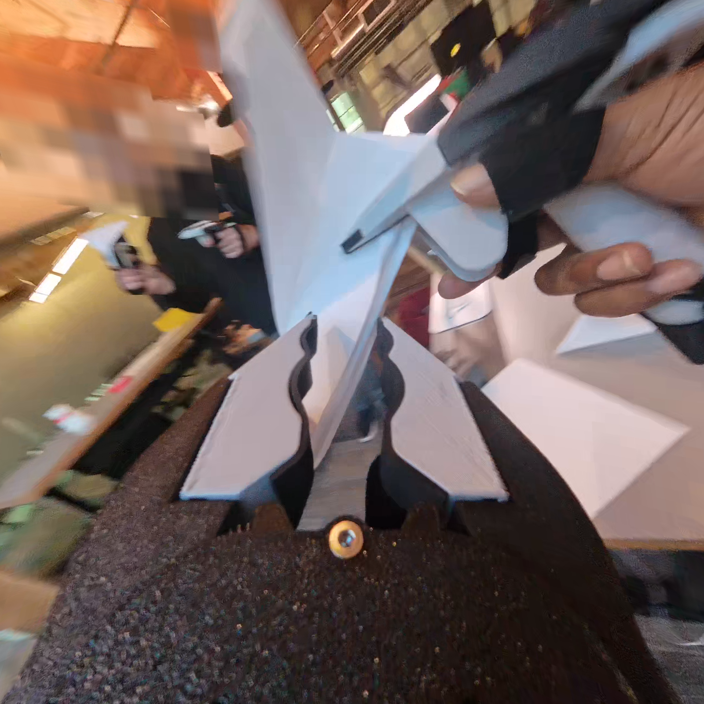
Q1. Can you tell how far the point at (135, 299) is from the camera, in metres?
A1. The camera is 3.478 metres from the point at (135, 299).

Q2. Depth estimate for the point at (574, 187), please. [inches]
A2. 4.4 inches from the camera.

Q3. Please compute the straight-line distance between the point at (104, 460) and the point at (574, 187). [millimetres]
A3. The distance is about 1482 millimetres.

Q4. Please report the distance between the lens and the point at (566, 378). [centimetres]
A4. The depth is 55.8 centimetres.

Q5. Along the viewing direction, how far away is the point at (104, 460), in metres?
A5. Roughly 1.098 metres.

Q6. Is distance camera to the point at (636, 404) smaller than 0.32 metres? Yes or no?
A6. No.

